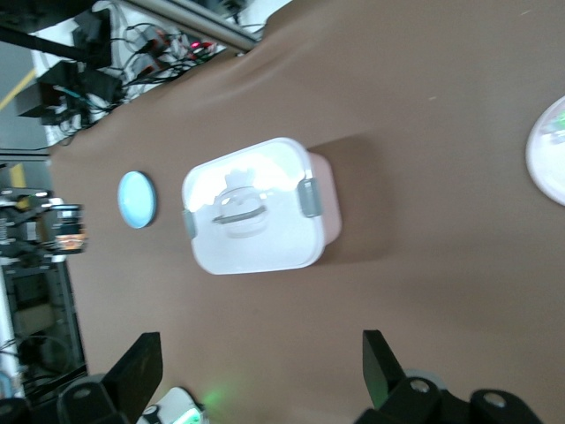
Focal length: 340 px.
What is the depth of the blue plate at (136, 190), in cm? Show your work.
Physical size ≈ 18.9 cm
Opposite edges: (137, 171), (137, 228)
Size in pixels = 228 - 171 = 57 px
Distance = focal length × physical size / size in pixels = 340 × 18.9 / 57 = 112.7 cm
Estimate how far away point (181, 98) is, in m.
0.97
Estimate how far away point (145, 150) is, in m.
1.09
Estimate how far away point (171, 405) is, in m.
1.07
